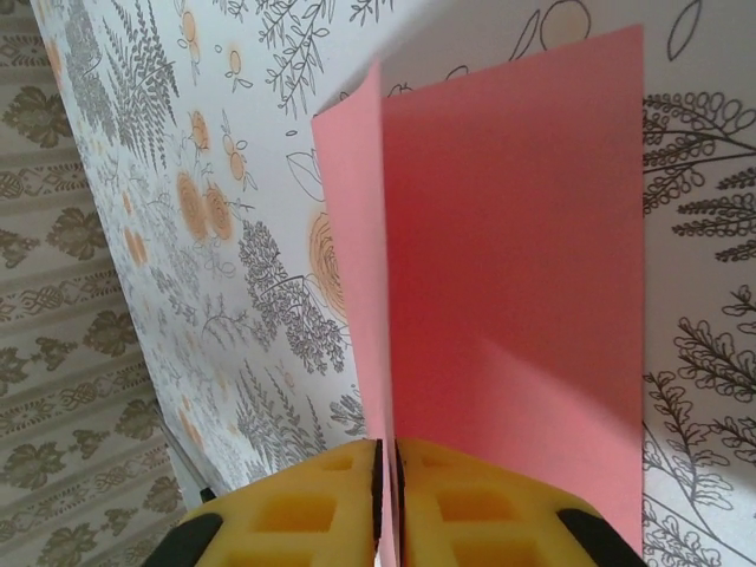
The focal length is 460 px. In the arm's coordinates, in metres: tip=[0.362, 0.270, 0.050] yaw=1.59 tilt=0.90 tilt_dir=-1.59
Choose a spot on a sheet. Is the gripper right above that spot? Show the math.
Sheet: pixel (520, 295)
Spot straight below the gripper: (497, 390)
Error right in the picture ≈ 0.004 m
Error up in the picture ≈ 0.027 m
Picture right, in the arm's axes = (cos(yaw), sin(yaw)) = (cos(1.59), sin(1.59)) = (-0.019, 1.000)
Picture up, in the arm's axes = (-sin(yaw), cos(yaw)) = (-1.000, -0.019)
Move = error right · picture right + error up · picture up = 0.004 · (-0.019, 1.000) + 0.027 · (-1.000, -0.019) = (-0.027, 0.003) m
Goal = tip + move = (0.362, 0.270) + (-0.027, 0.003) = (0.335, 0.273) m
Length of the move = √((-0.027)² + 0.003²) = 0.027 m
Lined up (within 0.02 m)? 0.027 ≥ 0.02, so no
